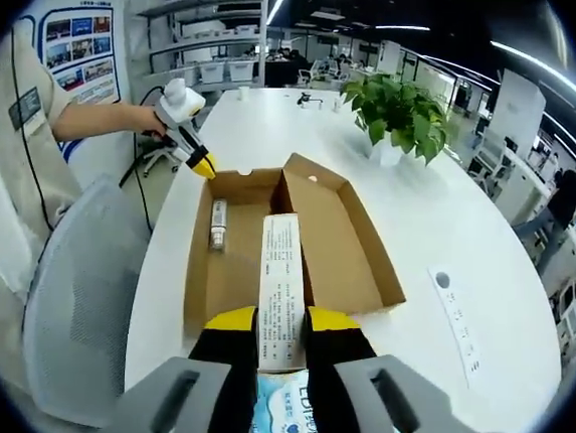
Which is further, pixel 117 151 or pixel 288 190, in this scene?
pixel 117 151

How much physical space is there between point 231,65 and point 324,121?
1632 millimetres

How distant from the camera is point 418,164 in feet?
2.27

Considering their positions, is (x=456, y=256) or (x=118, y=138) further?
(x=118, y=138)

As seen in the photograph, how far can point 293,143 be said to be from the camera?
2.301 ft

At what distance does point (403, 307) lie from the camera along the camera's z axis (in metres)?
0.31

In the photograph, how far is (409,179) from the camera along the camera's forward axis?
1.973 feet

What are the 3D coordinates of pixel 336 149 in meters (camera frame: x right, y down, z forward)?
(0.167, -0.230, 0.692)

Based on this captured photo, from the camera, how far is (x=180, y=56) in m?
2.23

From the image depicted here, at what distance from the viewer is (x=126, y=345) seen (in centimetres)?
24.8

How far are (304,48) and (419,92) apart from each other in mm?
6212

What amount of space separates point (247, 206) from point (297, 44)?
6.47 meters

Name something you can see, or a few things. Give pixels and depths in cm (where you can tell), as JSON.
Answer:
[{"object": "blue soft packet", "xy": [286, 426]}, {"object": "clear bottle", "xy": [218, 225]}, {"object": "long white printed carton", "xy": [281, 295], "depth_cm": 11.9}, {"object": "grey mesh chair", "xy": [80, 310]}, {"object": "potted plant", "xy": [397, 109], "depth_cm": 47.6}, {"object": "open brown shoe box", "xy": [231, 269], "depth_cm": 34.5}]

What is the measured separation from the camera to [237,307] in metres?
0.30

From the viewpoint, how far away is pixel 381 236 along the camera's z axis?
42.3 centimetres

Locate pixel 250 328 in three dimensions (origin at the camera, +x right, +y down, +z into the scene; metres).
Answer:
(-0.017, 0.052, 0.087)

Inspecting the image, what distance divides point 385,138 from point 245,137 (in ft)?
1.57

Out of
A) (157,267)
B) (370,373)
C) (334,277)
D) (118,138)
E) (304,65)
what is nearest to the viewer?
(370,373)
